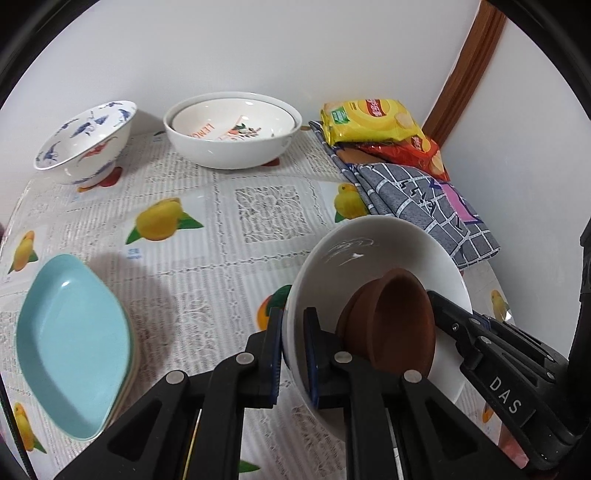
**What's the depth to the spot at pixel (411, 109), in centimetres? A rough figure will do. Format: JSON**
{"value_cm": 44}

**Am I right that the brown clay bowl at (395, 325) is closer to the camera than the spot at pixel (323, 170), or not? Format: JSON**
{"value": true}

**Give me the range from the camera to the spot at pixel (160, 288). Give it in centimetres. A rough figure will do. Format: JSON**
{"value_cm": 19}

